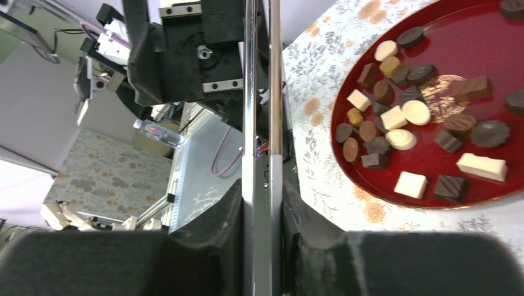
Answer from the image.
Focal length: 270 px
### Suppose the red plate at x=472, y=46 gets bumped leftward in the photo. Does that move it toward the centre?
yes

### Sliding the red plate at x=472, y=46 straight sideways out of the frame, which way is the longer trip, left or right?
left

